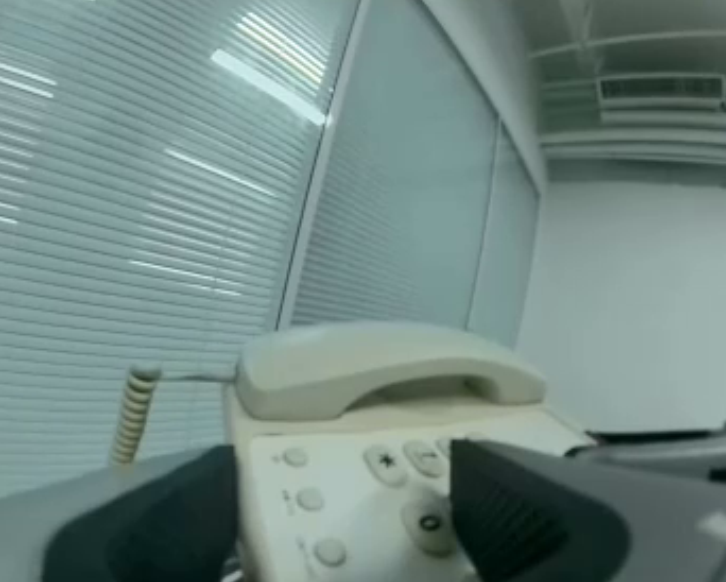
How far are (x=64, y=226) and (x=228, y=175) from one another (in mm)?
310

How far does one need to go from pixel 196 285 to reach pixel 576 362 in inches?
94.39

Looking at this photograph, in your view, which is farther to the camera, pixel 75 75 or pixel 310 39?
pixel 310 39

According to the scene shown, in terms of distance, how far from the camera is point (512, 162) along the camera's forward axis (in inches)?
69.83

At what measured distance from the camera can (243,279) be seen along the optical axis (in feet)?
2.07

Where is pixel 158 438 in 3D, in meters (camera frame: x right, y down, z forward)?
(-0.399, 0.296, 0.523)

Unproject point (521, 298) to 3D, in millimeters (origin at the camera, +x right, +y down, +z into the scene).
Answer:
(1137, 52, 2212)

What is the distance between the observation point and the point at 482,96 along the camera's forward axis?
140.5 cm

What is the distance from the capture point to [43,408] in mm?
360

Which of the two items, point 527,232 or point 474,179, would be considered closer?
point 474,179

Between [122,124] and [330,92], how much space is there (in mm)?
496

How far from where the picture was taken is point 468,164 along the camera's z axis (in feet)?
4.35

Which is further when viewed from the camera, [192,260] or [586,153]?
[586,153]

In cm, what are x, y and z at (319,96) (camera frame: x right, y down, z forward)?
(-9.7, -47.4, 70.4)

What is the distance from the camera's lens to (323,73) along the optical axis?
701 mm

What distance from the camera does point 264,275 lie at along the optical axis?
667 millimetres

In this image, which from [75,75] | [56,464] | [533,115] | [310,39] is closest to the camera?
[75,75]

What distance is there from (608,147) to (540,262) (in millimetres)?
975

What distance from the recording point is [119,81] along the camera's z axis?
1.269 feet

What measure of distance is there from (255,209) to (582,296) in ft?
7.67

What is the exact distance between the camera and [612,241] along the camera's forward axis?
2045mm

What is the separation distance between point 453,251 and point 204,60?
1.08 metres

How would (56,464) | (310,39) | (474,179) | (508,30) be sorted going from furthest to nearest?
(508,30)
(474,179)
(310,39)
(56,464)
